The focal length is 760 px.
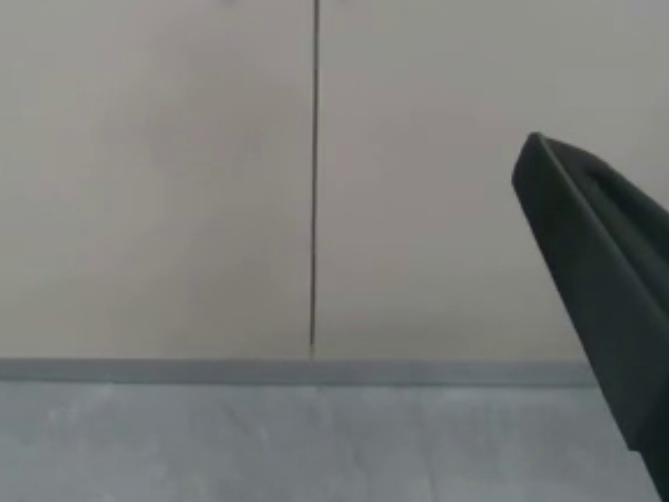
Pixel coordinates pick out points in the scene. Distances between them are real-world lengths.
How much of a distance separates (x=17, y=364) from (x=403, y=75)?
22.97 inches

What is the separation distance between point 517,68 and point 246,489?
0.507m

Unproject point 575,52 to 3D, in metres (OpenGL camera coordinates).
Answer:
(0.175, 0.148, -0.583)

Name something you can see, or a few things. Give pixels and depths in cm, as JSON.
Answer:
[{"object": "closed cabinet doors", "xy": [140, 121], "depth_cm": 58.5}, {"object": "floor", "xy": [258, 468], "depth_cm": 82.6}]

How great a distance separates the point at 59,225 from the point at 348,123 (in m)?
0.277

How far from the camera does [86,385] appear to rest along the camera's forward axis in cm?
88.7

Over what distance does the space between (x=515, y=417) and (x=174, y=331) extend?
1.299 ft

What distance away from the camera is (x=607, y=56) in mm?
587

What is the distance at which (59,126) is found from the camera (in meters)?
0.580

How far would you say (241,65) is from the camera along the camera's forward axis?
0.561 meters

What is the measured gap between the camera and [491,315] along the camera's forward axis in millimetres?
777

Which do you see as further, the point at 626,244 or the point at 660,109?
the point at 660,109

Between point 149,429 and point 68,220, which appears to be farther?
point 149,429

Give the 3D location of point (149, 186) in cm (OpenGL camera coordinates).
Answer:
(-16.2, 5.6, -63.2)

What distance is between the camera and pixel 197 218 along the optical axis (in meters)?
0.661

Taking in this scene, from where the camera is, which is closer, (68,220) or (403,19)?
(403,19)

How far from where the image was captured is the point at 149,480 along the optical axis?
80.4 cm

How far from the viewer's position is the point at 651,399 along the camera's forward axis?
100 millimetres
